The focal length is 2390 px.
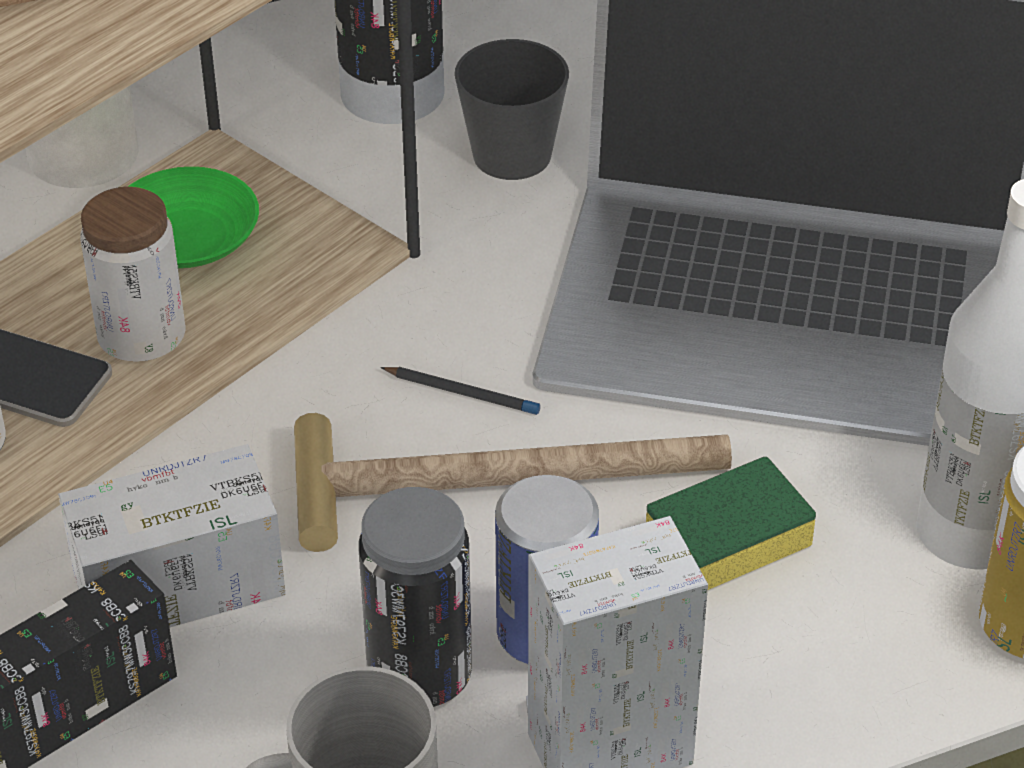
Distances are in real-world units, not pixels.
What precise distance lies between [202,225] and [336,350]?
0.568ft

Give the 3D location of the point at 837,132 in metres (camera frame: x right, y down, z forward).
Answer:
(0.251, -0.194, 1.845)

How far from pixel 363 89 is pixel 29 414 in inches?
16.76

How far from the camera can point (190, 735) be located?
1538 mm

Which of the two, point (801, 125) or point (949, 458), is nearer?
point (949, 458)

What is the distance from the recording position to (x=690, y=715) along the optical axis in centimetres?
148.3

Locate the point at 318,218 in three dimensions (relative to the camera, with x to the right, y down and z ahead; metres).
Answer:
(-0.153, -0.131, 1.896)

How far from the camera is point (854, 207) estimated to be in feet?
6.162

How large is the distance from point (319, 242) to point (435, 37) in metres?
0.212

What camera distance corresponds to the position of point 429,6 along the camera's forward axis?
1.933 metres

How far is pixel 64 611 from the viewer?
1.503m

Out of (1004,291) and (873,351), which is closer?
(1004,291)

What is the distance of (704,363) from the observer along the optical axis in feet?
5.802

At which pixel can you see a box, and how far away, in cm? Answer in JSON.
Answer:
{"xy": [183, 533], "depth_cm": 155.3}

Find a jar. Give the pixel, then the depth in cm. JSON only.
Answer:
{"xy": [417, 590], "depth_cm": 146.5}

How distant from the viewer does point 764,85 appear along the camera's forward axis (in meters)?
1.835

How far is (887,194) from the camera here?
1866 mm

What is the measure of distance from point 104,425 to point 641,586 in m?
0.506

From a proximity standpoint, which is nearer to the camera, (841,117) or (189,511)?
(189,511)
